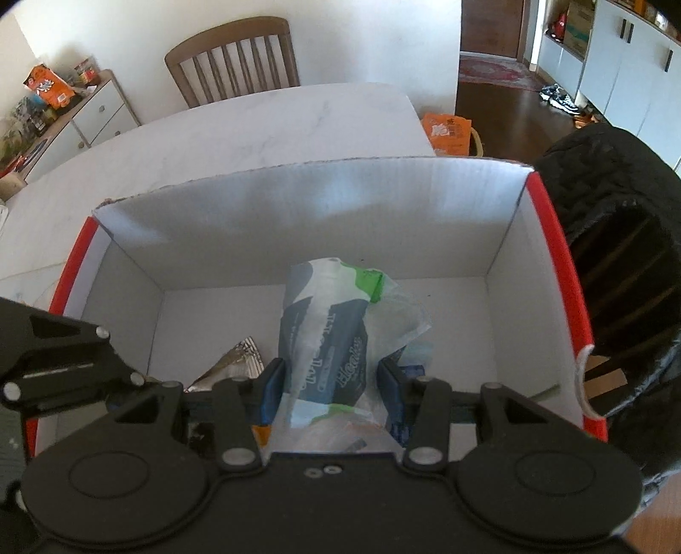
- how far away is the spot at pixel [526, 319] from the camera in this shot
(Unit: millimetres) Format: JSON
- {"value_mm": 146}
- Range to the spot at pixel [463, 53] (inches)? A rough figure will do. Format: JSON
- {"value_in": 76}
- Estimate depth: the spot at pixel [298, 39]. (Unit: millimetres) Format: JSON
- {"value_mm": 804}
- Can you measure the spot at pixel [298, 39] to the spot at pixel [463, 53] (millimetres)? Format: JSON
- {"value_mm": 2000}
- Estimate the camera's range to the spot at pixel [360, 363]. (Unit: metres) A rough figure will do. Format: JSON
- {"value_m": 0.12}
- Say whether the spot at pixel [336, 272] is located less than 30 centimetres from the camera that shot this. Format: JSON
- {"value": true}
